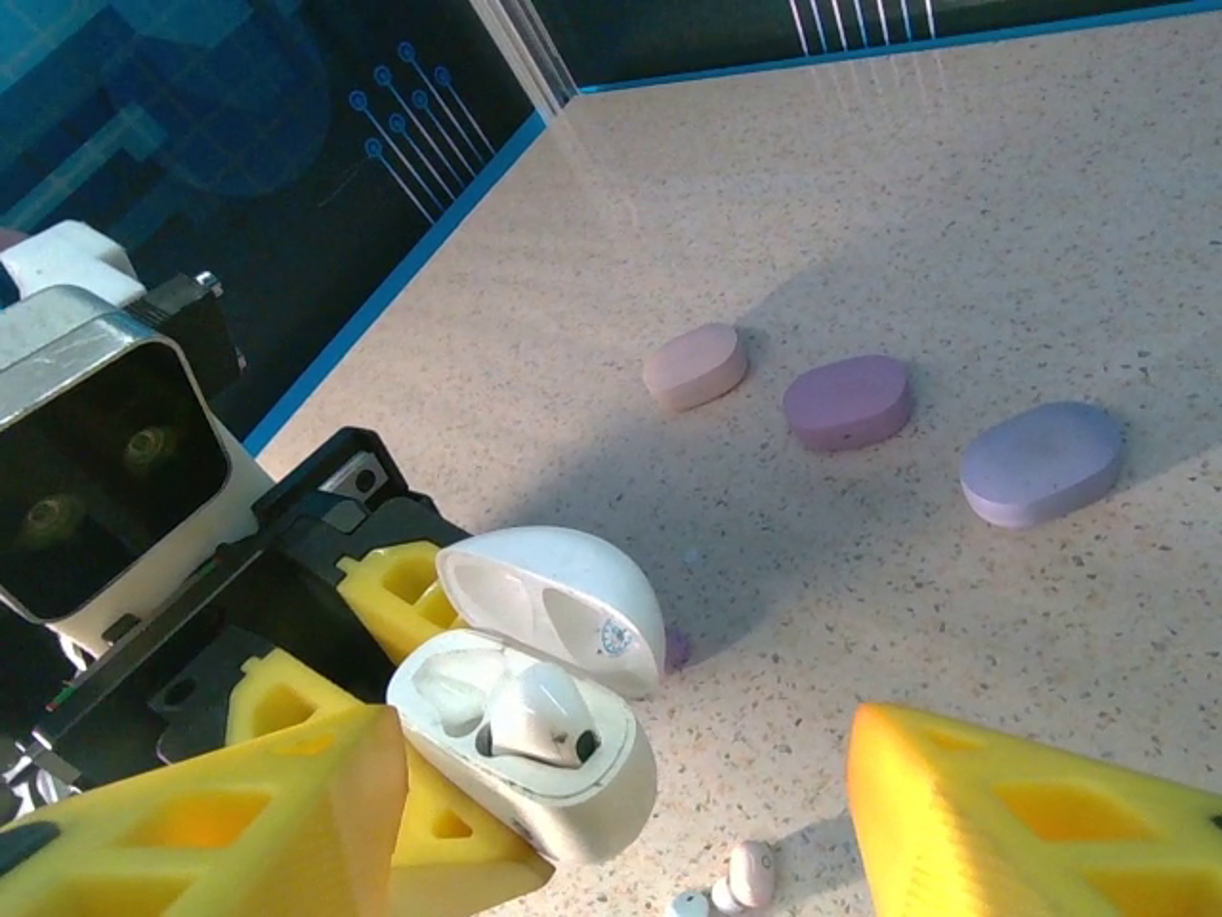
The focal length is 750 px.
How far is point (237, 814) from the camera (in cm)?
7.0
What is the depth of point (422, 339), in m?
0.644
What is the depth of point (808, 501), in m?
0.361
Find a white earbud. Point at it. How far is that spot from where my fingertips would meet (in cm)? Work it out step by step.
Where the fingertips would meet: pixel (624, 744), depth: about 9.3 cm
White earbud: pixel (537, 717), depth: about 10.9 cm
Forward = object depth - fingertip depth = 10.9 - 9.3 = 1.6 cm
Right of the fingertips: about -1.2 cm
Down from the fingertips: about 0.2 cm
Straight-line distance = sqrt(forward^2 + right^2 + down^2) = sqrt(1.6^2 + (-1.2)^2 + 0.2^2) = 2.0 cm
